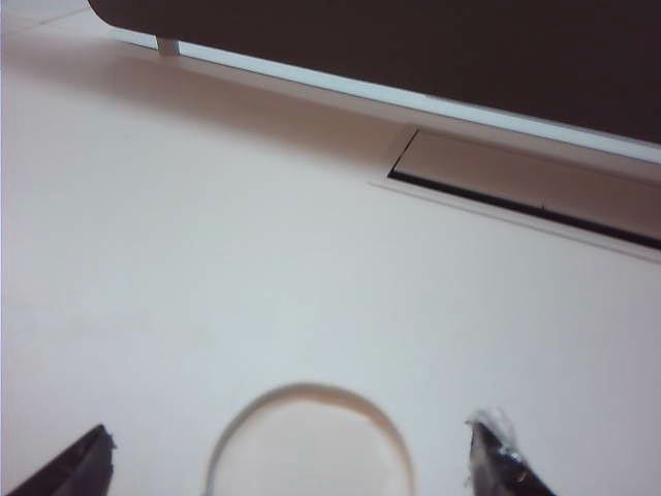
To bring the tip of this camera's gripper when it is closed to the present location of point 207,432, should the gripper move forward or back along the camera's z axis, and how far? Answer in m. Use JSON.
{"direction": "forward", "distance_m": 0.120}

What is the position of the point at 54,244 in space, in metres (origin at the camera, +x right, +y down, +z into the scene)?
(-0.181, -0.001, 0.303)

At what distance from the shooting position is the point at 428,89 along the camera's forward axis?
456 millimetres

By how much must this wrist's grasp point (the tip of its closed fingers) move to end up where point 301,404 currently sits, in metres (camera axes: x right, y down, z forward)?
(-0.001, 0.008, 0.040)

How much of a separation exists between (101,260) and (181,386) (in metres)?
0.112

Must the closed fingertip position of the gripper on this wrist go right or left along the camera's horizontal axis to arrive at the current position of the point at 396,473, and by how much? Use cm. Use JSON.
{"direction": "right", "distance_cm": 2.4}

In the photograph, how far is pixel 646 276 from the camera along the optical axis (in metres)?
0.315

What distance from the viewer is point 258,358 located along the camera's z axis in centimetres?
24.7

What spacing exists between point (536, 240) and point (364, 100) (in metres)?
0.246

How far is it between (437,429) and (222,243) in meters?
0.177

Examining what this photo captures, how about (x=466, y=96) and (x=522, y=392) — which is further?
(x=466, y=96)

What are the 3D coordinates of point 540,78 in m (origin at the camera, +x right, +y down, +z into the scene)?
(0.177, -0.146, 0.410)

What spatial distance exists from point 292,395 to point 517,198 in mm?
296

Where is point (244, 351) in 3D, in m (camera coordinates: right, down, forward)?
(-0.049, 0.056, 0.250)

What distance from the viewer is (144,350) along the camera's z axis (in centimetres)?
24.7

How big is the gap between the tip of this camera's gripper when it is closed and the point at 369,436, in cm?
4.1

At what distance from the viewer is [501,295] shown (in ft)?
0.962

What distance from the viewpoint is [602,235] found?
0.346 meters

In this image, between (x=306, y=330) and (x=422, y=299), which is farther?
(x=422, y=299)

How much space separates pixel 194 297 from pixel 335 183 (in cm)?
15.2

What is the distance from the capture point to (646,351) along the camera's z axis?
266mm

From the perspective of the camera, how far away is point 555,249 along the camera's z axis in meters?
0.330

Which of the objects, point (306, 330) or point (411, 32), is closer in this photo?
point (306, 330)

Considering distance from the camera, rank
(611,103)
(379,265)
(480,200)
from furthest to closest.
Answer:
(611,103), (480,200), (379,265)

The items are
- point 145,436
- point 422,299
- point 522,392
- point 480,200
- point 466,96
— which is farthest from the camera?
point 466,96

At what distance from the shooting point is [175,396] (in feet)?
0.749

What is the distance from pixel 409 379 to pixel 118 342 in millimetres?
154
